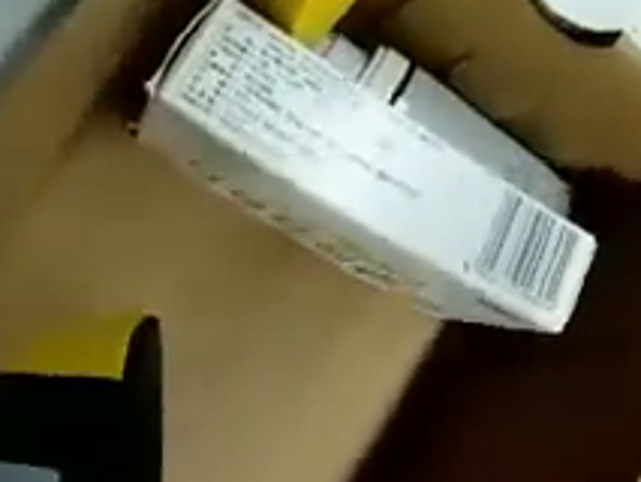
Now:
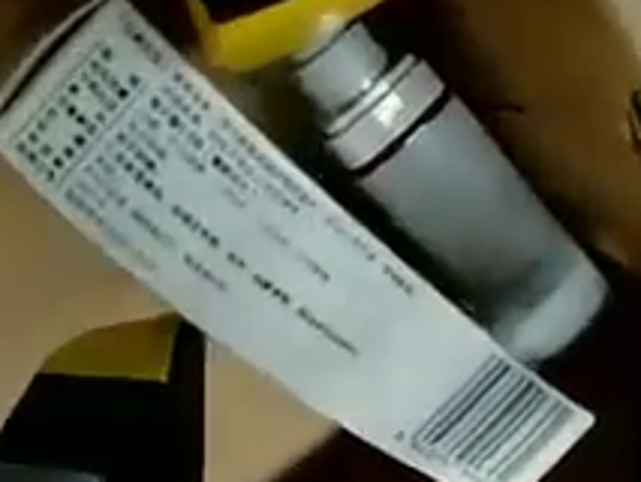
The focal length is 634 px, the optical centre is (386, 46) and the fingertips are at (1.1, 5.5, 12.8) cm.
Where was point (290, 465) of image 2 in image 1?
[396, 403]
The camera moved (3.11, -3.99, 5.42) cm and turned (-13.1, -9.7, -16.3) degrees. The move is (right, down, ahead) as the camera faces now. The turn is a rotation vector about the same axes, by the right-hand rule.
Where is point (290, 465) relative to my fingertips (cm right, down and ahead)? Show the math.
In image 1: (396, 403)
Lens distortion: too large to triangulate
Depth ≈ 15.4 cm
Right of the camera ≈ -2.8 cm
Down from the camera ≈ 12.2 cm
From the fingertips = (right, down, depth) - fingertips = (-2.8, 12.2, 15.4) - (1.1, 5.5, 12.8) = (-3.9, 6.7, 2.6) cm
Would the fingertips close on that exact spot? no
